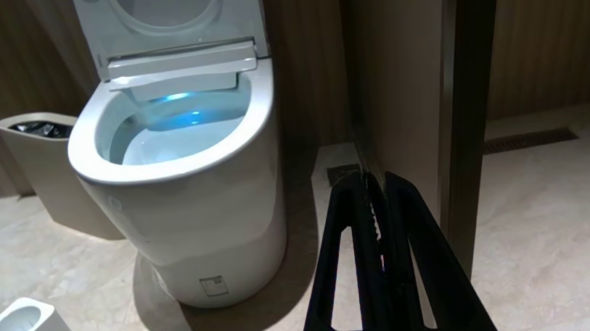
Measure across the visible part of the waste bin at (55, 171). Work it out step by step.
Actual span ≈ 33.8 cm
Edges: (32, 113), (79, 231)
Span in pixels = √((79 − 32)² + (231 − 113)²) = 127 px
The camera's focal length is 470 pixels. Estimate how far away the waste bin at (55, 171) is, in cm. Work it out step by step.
Distance from the camera = focal length × actual span / span in pixels = 470 × 33.8 / 127 = 125.1 cm
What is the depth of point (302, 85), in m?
1.388
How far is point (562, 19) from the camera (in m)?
1.338
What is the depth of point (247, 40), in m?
1.043
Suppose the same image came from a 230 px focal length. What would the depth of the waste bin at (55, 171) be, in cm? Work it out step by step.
Distance from the camera = focal length × actual span / span in pixels = 230 × 33.8 / 127 = 61.2 cm
